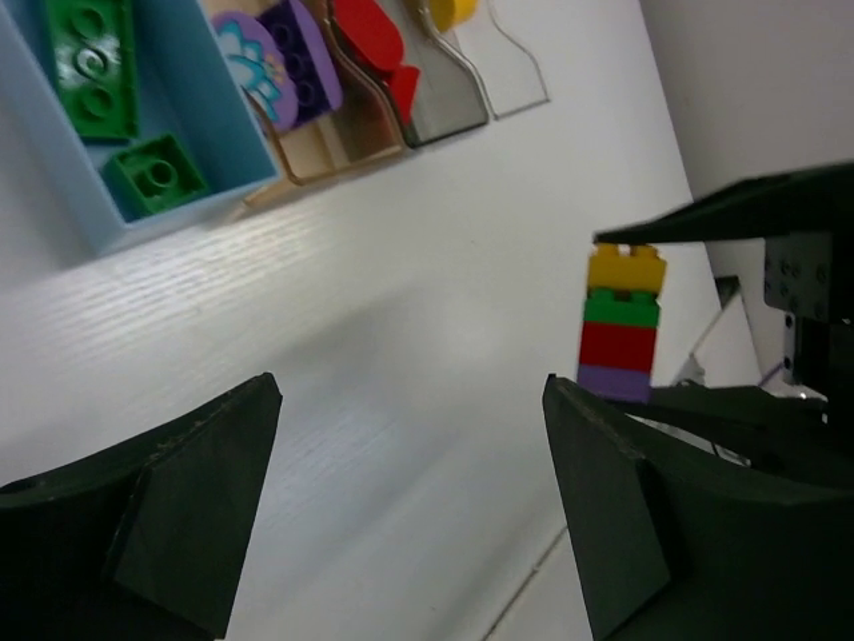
If the green lego at pixel (90, 30) were slid sideways to the nearer side edge of the photo, which edge would it reach, right or left? Return JSON. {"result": "left"}
If I draw an arrow from the gripper to the purple brick at pixel (611, 383), does it point left or right? Return JSON. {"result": "right"}
If the green lego at pixel (90, 30) were moved slightly rightward in the frame, would it get farther from the green brick at pixel (635, 313) in the image? Return JSON. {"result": "no"}
If the image is split into two equal columns numbered 0 and 1 from the right, which holds the purple brick at pixel (611, 383), column 0 or column 1? Return JSON. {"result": "column 0"}
If the image gets a direction arrow showing which way the gripper must move to reach the green brick at pixel (635, 313), does it point left or right? Return JSON. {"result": "right"}
A horizontal line sweeps down the photo from the top edge. Which of the purple brick at pixel (611, 383) or the green lego at pixel (90, 30) does it touch first? Return JSON. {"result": "the green lego"}
